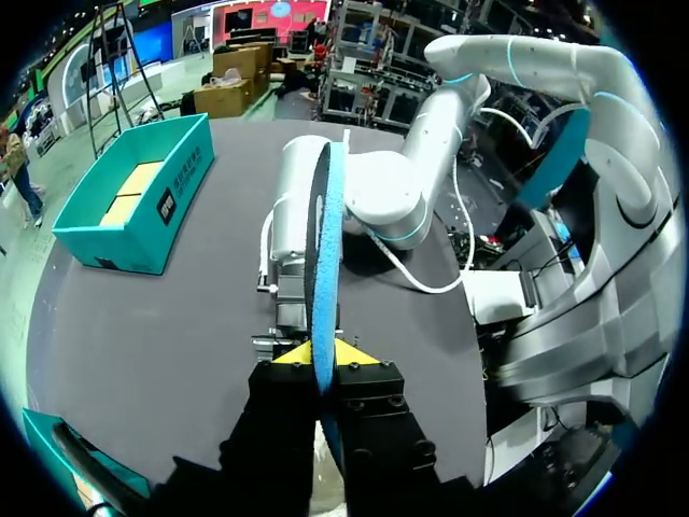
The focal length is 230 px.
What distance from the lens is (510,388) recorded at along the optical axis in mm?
473

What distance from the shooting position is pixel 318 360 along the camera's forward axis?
0.280 ft

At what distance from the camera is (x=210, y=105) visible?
1.834 m

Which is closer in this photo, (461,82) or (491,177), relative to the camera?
(461,82)

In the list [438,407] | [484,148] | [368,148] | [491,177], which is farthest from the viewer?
[484,148]

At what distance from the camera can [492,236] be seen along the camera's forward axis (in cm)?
155.4

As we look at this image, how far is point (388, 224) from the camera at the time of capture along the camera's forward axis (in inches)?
11.08

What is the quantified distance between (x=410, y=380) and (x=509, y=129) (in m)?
4.781

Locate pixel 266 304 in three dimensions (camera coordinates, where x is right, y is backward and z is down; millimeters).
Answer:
(-113, -353, 76)

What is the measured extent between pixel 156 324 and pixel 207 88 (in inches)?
104.12

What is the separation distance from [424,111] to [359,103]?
1.960m

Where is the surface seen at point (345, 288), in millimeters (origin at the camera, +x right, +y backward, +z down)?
(15, -393, 53)

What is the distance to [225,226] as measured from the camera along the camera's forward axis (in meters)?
0.416

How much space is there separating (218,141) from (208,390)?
2.169 ft

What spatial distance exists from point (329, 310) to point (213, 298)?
13.00 inches

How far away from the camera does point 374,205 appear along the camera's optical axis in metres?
0.267

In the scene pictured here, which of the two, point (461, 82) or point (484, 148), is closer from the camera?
point (461, 82)

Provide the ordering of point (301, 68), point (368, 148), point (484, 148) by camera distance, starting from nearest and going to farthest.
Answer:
1. point (368, 148)
2. point (301, 68)
3. point (484, 148)

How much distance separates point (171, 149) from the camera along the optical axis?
1.523ft

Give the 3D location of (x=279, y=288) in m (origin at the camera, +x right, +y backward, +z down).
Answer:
(-0.059, -0.230, 0.032)

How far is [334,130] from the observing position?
2.269 ft

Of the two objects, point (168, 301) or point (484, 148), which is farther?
point (484, 148)

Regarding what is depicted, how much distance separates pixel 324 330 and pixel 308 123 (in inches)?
31.37
